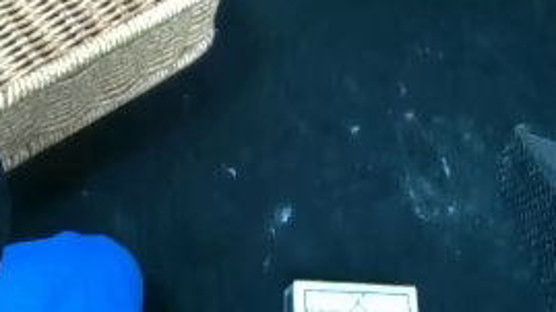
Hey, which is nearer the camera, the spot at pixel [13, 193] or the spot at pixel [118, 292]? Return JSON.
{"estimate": "spot at pixel [118, 292]"}
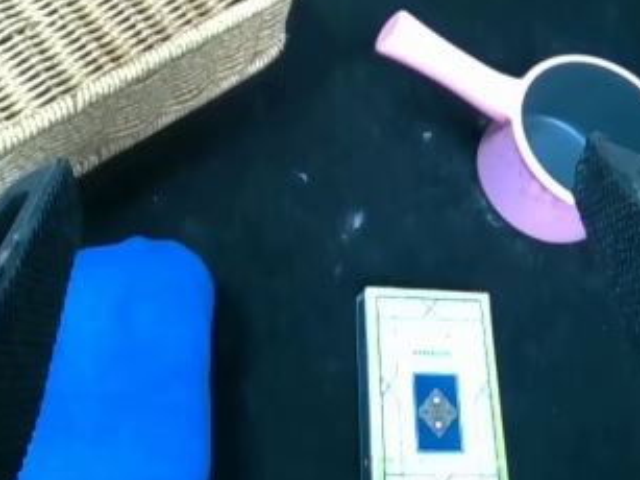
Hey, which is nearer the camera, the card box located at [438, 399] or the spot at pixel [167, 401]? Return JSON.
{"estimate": "spot at pixel [167, 401]"}
